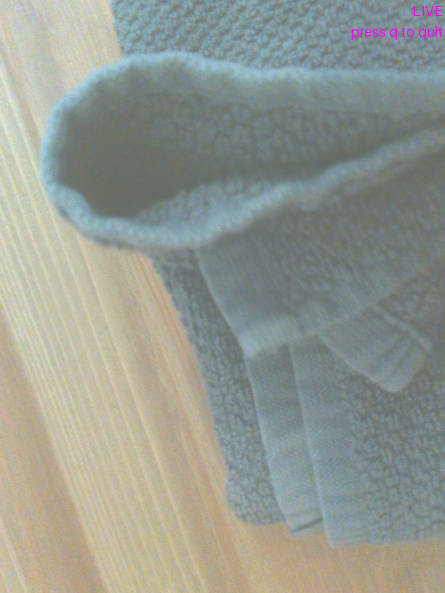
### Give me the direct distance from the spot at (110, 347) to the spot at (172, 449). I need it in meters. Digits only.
0.041

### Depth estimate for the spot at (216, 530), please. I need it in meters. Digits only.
0.194

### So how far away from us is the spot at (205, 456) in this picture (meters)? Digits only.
0.193

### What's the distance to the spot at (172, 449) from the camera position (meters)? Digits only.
0.195

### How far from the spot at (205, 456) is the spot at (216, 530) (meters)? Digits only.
0.026

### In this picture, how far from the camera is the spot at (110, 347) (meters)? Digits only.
0.197

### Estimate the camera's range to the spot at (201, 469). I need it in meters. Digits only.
0.193

